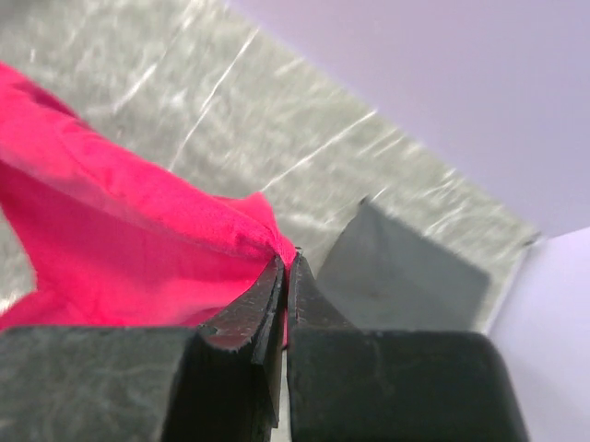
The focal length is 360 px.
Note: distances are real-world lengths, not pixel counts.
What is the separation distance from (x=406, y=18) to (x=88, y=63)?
461mm

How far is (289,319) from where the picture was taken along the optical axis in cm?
8.5

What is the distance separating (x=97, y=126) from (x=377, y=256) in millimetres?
440

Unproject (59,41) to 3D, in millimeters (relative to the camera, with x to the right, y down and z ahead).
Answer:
(-365, -267, 541)

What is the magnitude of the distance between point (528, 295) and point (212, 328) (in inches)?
23.31

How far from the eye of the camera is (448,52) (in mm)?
452

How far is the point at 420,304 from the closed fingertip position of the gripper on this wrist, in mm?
403

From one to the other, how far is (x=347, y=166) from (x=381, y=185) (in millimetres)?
61

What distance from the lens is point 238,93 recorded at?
0.57 meters

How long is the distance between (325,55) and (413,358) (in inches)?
24.14

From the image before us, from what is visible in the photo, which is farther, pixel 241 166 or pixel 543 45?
pixel 241 166

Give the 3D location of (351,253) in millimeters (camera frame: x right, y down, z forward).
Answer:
(69, 48, 506)

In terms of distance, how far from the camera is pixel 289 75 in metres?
0.59

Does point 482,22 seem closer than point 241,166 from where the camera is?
Yes

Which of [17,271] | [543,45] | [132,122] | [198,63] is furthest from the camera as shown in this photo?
[198,63]

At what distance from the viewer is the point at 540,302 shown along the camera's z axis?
0.51 m

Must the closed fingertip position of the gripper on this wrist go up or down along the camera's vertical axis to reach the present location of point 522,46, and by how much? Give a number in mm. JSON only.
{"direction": "up", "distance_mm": 210}

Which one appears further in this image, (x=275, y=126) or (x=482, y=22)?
(x=275, y=126)

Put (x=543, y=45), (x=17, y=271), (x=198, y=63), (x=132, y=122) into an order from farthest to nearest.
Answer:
(x=198, y=63), (x=132, y=122), (x=17, y=271), (x=543, y=45)

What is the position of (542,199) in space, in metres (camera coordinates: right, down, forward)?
(0.364, -0.030, 0.543)

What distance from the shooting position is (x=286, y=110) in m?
0.58

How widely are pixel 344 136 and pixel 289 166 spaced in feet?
0.35

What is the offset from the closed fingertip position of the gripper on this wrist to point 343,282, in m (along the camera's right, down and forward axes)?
(0.062, 0.067, 0.346)

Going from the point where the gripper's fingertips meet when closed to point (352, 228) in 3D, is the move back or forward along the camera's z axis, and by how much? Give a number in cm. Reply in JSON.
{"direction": "forward", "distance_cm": 36.7}

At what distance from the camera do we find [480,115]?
497 millimetres

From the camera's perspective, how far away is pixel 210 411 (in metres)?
0.04

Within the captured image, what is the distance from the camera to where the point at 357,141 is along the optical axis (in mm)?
583
